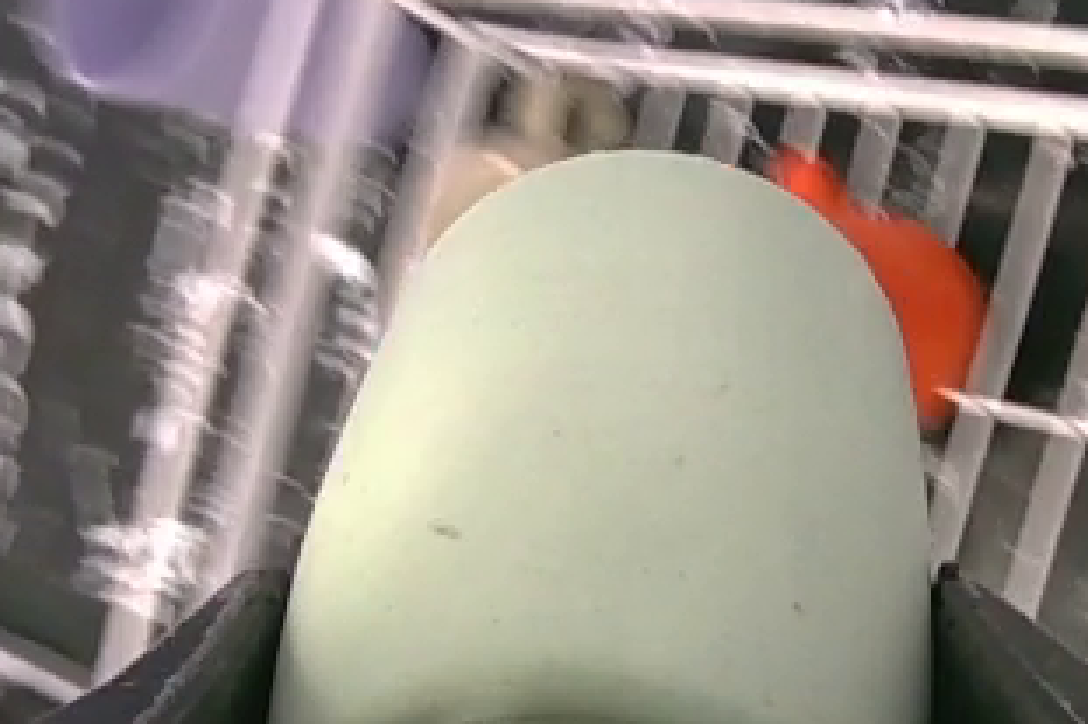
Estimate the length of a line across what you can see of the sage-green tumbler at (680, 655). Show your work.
True size: about 5.7 cm
Edge pixels: (292, 600), (925, 691)
Apparent size = sqrt((925 - 292)^2 + (691 - 600)^2) = 640 px
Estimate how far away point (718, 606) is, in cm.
11.0
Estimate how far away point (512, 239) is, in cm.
15.6
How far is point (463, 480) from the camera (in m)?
0.119
